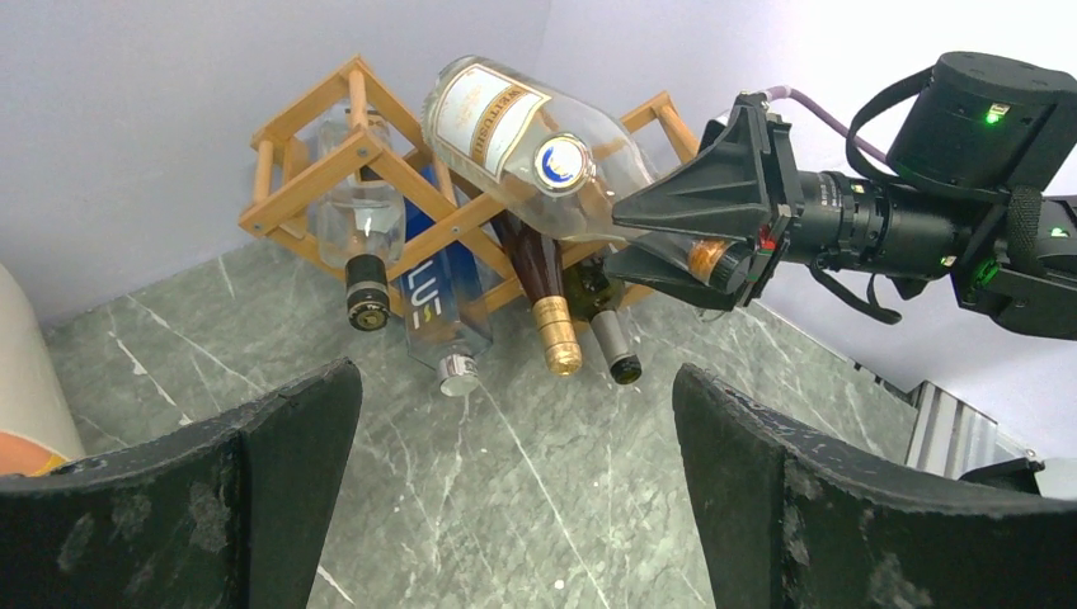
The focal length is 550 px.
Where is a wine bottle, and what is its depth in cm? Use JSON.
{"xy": [532, 141], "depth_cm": 33.8}
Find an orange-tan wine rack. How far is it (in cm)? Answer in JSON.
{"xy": [313, 178], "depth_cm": 40.1}
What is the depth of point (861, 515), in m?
0.06
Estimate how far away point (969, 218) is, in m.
0.31
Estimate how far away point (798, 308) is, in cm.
78.1
